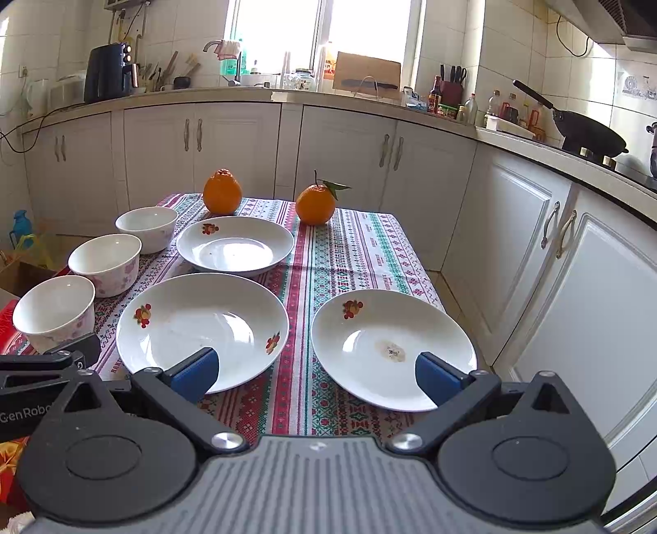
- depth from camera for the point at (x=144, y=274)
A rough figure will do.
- 40 cm
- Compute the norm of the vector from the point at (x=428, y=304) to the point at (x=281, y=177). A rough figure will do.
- 103 cm
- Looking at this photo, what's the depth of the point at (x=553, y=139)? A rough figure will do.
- 108 cm
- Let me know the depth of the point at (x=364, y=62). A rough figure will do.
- 133 cm
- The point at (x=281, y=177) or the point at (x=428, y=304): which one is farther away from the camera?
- the point at (x=281, y=177)
